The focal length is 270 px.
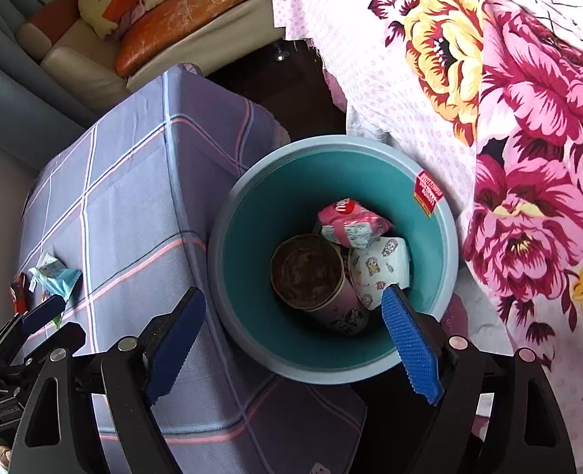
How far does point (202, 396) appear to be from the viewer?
169 mm

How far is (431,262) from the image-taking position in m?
0.25

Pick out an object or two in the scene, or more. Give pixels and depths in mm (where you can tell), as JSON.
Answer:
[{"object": "teal bin", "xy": [255, 209], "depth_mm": 297}, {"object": "coconut shell", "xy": [307, 273]}, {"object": "floral bedspread", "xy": [515, 114]}, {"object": "pink printed cup", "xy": [339, 309], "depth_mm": 325}, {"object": "white printed wrapper", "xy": [381, 263], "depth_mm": 339}, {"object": "red wrapper", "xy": [19, 292]}]

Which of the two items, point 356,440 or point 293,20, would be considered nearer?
point 356,440

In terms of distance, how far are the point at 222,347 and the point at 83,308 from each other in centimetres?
19.4

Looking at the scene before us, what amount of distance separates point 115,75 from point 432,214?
1.06 meters

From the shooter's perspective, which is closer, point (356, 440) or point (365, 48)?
point (365, 48)

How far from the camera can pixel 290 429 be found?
22.0 centimetres

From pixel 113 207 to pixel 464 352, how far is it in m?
0.33

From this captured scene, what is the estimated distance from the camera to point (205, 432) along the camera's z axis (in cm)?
15.9

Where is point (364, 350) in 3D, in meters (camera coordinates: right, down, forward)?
(0.071, 0.112, 0.238)

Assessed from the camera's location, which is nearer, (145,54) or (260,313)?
(260,313)

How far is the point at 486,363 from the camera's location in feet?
0.21

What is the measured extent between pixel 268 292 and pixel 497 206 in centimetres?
26.6

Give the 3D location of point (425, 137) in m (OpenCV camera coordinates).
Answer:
(0.129, -0.094, 0.220)

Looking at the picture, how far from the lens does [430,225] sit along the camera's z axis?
233mm

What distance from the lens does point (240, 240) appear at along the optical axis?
288mm

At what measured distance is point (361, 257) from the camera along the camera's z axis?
35.7 cm
